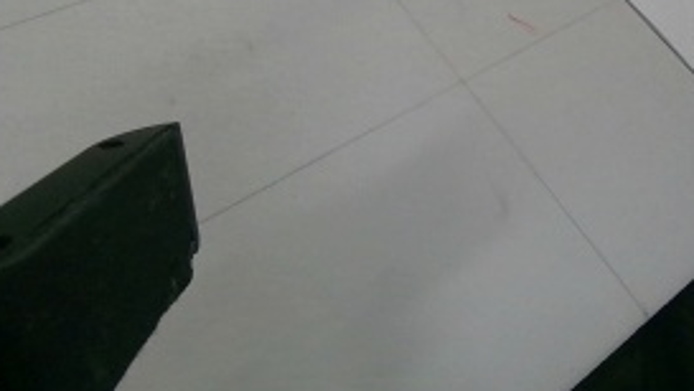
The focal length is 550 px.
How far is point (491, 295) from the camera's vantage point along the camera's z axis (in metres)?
0.17

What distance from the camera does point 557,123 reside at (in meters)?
0.20

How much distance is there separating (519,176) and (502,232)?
0.02 metres

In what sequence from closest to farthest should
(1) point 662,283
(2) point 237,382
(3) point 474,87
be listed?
(2) point 237,382 < (1) point 662,283 < (3) point 474,87

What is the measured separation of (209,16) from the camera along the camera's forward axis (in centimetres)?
20.5

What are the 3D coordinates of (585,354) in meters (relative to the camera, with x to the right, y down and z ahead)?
(0.077, 0.051, 0.168)

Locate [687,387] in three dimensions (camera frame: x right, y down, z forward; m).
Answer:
(0.109, 0.062, 0.163)

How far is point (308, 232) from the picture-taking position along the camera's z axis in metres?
0.18

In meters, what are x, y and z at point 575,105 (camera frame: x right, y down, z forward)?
(0.089, -0.035, 0.205)

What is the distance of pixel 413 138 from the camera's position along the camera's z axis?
19.3cm

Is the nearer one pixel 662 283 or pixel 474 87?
pixel 662 283

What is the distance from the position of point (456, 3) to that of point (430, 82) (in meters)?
0.04

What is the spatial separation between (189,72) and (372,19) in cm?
7.0

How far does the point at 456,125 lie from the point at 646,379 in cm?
10.7

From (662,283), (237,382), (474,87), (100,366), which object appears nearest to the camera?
(100,366)

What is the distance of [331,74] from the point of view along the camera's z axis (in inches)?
7.87

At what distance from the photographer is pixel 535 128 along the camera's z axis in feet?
0.66

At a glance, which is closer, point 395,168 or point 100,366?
point 100,366

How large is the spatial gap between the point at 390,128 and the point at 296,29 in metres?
0.05

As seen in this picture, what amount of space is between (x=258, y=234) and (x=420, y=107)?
73mm

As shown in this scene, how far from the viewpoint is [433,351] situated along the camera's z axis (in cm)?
16.5

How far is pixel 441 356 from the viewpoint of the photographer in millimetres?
165

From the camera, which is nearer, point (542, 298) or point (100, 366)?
point (100, 366)
